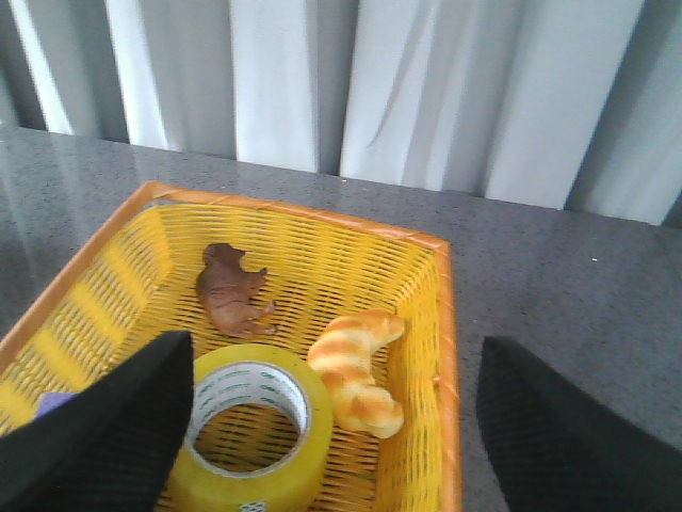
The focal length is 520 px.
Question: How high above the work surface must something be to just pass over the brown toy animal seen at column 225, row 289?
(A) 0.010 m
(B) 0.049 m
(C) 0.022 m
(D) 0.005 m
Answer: B

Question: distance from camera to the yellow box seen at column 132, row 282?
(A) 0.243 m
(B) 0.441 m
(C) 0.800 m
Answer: B

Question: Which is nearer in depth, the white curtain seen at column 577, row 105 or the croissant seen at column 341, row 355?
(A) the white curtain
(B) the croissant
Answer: B

